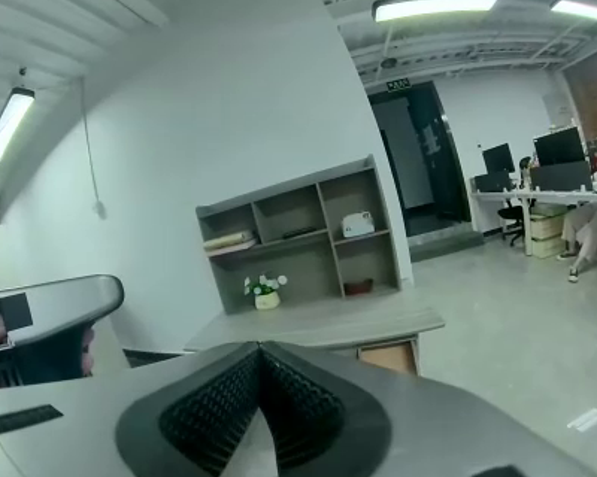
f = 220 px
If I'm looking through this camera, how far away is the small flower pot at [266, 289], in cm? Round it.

The depth is 108 cm.

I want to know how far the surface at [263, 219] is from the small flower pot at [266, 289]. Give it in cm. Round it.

About 34 cm apart.

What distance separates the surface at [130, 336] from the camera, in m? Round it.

Close to 1.44 m.

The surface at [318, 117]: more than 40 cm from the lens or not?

yes

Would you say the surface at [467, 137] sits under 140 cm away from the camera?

no

